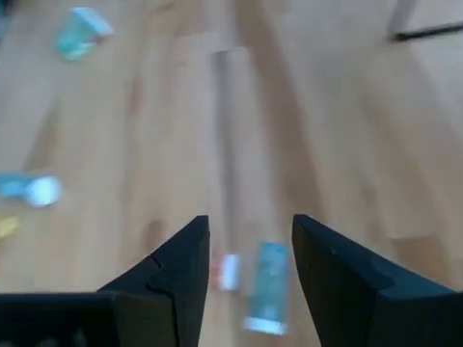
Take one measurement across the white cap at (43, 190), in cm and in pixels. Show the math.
Actual size ≈ 2.8 cm
Edge pixels: (43, 177), (43, 205)
Size in the image = 205 - 177 = 28 px
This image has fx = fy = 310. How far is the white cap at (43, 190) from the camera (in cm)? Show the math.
Depth = focal length × actual size / size in the image = 310 × 2.8 / 28 = 31.0 cm
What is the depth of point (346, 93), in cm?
32.2
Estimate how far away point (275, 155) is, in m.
0.300
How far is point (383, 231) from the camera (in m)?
0.252
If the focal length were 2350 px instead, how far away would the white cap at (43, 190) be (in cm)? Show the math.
Depth = focal length × actual size / size in the image = 2350 × 2.8 / 28 = 235.0 cm
